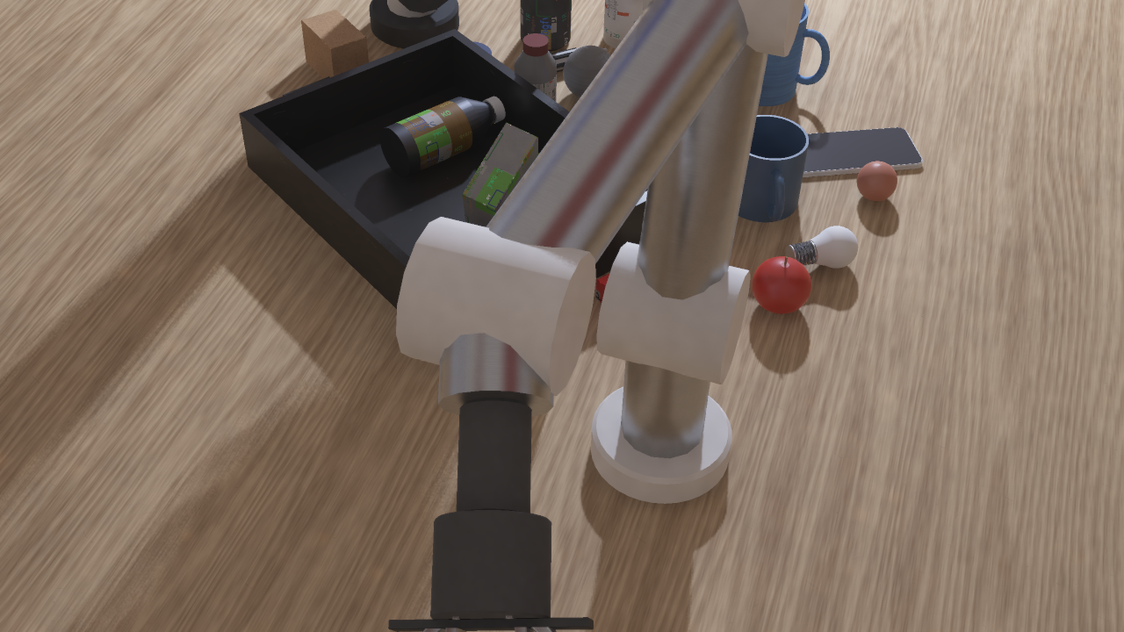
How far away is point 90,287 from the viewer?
4.710 ft

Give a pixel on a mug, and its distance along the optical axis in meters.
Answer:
[774, 176], 1.481 meters

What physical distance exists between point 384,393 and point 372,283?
158 millimetres

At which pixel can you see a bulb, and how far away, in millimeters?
[826,248], 1454 millimeters

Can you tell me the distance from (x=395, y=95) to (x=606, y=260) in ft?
1.27

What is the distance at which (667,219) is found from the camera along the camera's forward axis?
108.8 cm

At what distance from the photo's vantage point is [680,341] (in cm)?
111.6

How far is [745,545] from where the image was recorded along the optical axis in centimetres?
120.7

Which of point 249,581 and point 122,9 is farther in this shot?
point 122,9

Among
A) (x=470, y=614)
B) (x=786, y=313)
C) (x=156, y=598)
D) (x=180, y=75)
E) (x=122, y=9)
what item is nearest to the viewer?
(x=470, y=614)

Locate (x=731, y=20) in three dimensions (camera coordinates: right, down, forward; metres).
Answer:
(0.122, -0.213, 0.981)

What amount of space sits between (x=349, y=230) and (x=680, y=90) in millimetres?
570

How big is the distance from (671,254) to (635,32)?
0.649ft

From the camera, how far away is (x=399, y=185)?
1.57 m

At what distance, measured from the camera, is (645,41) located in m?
0.96

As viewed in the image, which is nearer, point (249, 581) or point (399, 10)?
point (249, 581)

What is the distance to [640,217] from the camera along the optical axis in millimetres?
1453

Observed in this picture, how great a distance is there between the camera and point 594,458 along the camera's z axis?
4.148ft

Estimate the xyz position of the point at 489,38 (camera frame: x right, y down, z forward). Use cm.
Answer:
(-9.6, -36.9, 181.0)
